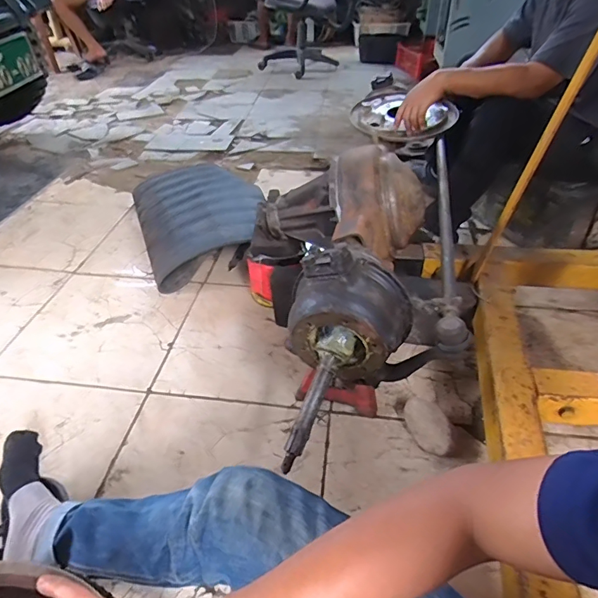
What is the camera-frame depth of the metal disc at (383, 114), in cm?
135.3
